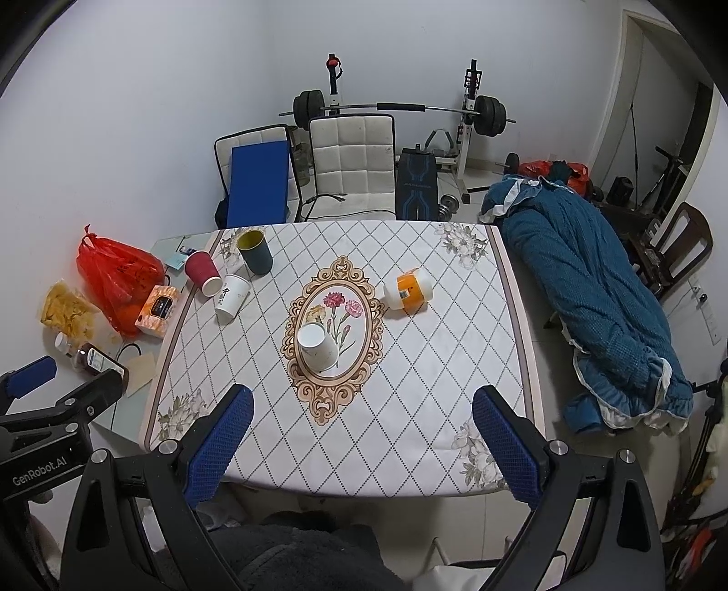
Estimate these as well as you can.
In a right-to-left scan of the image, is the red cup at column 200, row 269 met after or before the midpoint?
after
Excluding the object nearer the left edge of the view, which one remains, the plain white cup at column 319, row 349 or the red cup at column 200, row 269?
the plain white cup
